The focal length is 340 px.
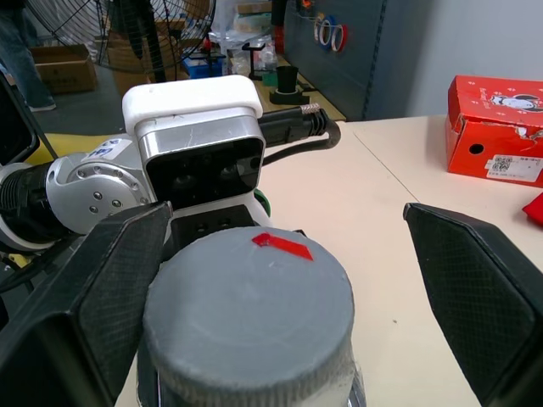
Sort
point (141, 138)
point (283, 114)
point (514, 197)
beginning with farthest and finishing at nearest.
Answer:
point (514, 197)
point (283, 114)
point (141, 138)

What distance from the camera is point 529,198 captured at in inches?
17.65

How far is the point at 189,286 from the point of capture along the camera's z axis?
79 millimetres

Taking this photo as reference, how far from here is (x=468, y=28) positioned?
2.780 ft

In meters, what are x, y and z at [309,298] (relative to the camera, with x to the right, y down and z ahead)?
(0.009, 0.022, 0.073)

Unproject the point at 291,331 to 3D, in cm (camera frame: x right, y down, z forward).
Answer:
(0.5, 2.6, 6.7)

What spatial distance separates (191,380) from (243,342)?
0.01 m

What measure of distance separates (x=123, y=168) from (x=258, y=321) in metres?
0.17

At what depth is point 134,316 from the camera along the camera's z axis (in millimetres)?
72

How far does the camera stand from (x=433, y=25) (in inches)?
37.73

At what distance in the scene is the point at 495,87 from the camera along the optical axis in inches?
22.23

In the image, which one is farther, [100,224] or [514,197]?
[514,197]

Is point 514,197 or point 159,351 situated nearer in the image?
point 159,351

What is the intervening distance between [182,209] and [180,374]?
83 mm

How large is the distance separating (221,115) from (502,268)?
91 millimetres

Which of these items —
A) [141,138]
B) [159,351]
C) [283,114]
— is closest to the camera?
[159,351]

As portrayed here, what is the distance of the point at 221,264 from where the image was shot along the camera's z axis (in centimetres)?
8.3

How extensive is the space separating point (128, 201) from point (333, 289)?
16.6 centimetres

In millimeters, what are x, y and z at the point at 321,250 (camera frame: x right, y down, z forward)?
(14, 13, 86)

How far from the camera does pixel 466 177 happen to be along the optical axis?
0.49m

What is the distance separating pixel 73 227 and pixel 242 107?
164 millimetres

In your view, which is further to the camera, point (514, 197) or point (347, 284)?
point (514, 197)

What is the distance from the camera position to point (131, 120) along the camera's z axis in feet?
0.36
